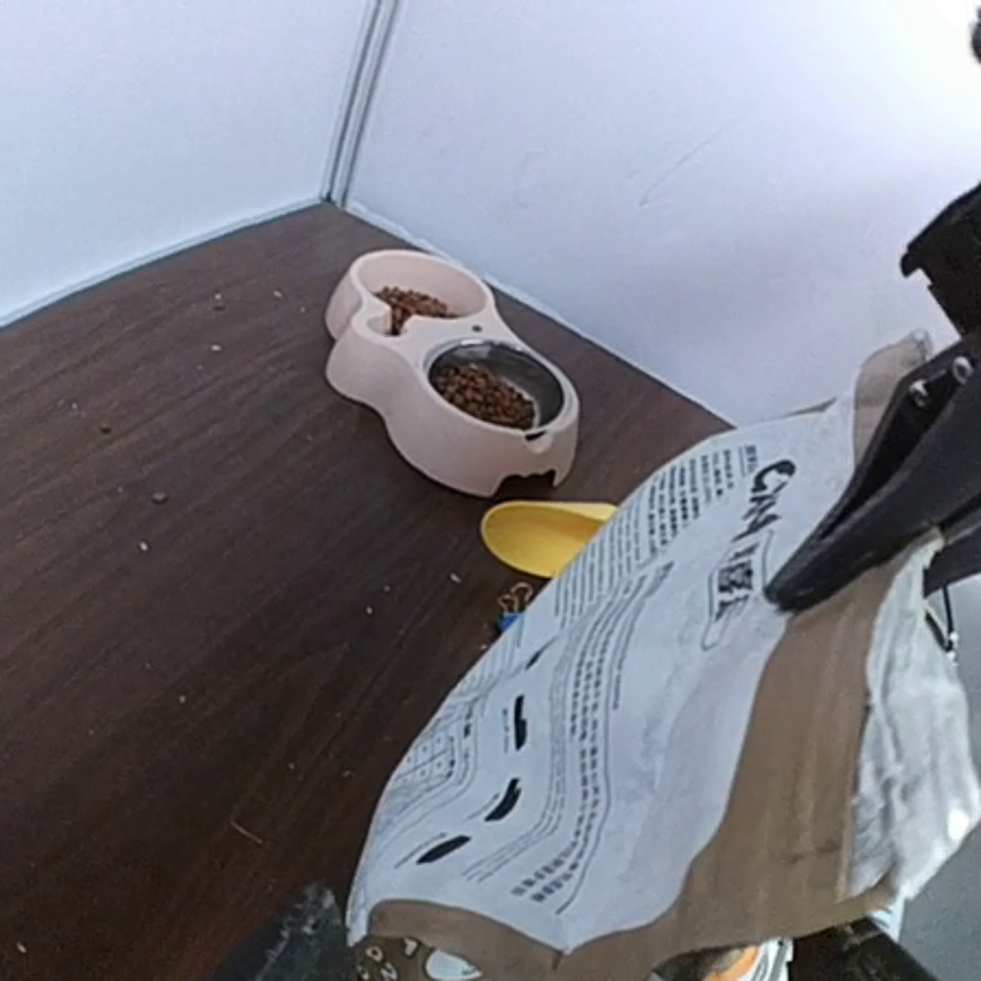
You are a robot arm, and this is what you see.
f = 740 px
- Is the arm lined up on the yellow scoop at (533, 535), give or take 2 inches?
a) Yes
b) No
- b
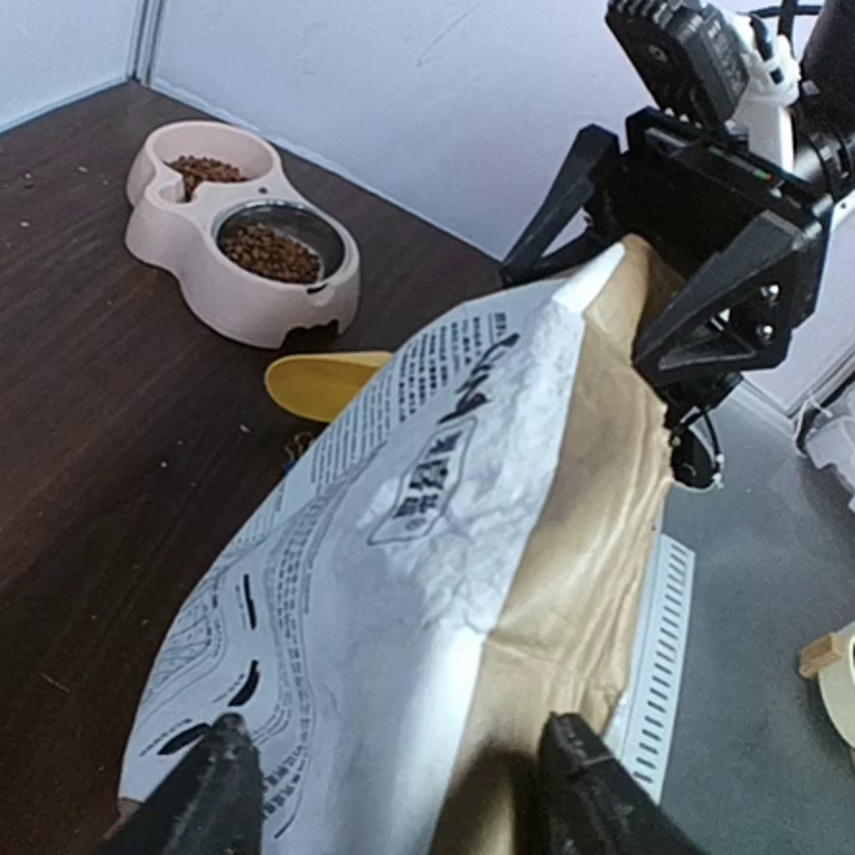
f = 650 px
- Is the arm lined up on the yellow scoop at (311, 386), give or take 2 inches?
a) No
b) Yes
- a
